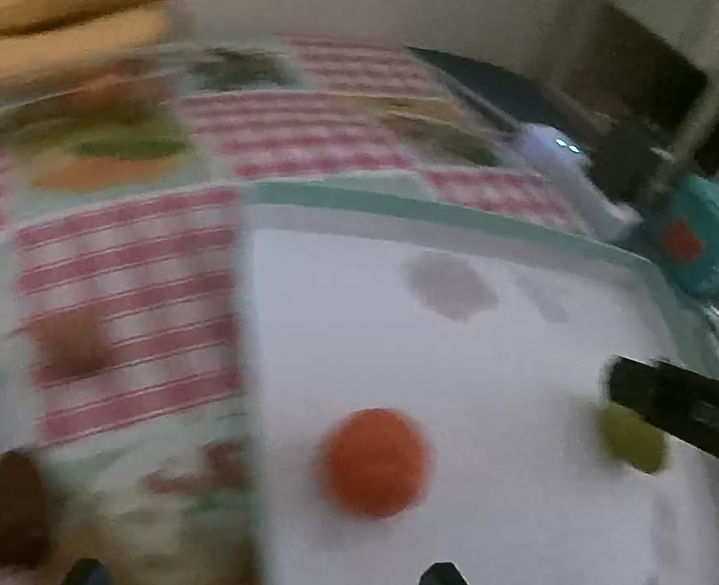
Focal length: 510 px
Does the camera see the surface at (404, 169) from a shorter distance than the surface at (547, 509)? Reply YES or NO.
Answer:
NO.
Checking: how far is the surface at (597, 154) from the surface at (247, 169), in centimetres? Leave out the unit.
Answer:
27.7
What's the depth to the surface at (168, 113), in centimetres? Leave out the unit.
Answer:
31.8
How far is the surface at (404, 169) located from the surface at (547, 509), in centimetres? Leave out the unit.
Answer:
22.2
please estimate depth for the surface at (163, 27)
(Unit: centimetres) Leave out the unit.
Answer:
29.9
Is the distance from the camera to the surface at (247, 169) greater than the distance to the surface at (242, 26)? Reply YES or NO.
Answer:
NO.
